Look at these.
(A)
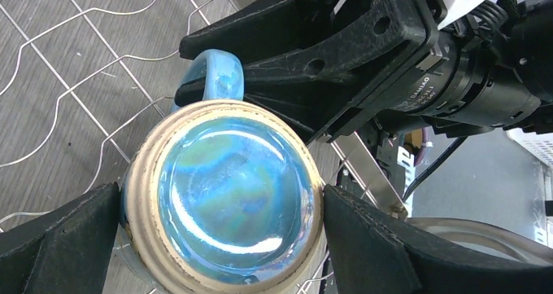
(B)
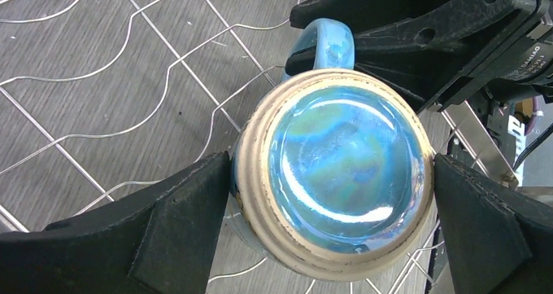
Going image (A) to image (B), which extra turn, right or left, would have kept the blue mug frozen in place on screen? right
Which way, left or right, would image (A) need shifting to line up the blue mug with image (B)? right
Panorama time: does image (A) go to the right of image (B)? yes
